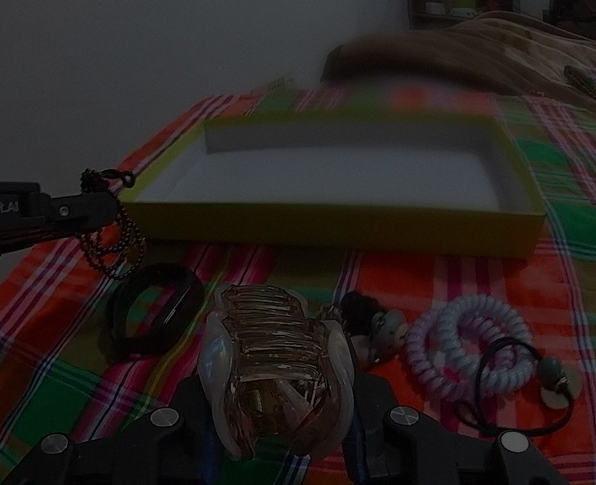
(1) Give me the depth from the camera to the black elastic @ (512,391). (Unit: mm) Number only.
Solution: 135
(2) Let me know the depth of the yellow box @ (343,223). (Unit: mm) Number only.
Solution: 209
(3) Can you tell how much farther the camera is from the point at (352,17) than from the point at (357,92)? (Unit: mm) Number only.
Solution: 1090
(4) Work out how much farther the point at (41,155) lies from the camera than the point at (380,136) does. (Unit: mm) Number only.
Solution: 394
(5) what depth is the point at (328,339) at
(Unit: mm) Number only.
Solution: 91
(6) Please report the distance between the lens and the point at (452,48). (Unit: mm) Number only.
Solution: 549
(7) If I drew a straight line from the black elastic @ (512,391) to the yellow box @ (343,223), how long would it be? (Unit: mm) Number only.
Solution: 128
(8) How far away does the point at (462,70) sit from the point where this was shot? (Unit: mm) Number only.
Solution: 483
